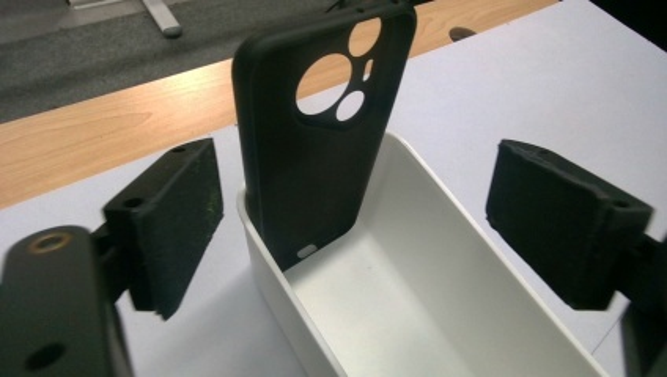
(1) At which pixel can you see a white bin, and how far away, in centimeters? If something is missing from the image, reply "unknown".
Solution: [425, 289], 22 centimetres
(2) Camera-to-point at [288, 311] range? [centimeters] No need to be exact.
Solution: 15 centimetres
(3) Does the photo show a black phone case? True or false?
Solution: true
(4) What is the distance between the camera and the point at [335, 52]? [centimeters] No need to be exact.
Solution: 12 centimetres
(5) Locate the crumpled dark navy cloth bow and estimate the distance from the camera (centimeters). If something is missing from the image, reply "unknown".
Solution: unknown
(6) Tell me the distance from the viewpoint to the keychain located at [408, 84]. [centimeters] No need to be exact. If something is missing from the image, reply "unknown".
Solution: unknown
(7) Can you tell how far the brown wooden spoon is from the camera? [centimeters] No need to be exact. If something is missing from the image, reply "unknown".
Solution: unknown
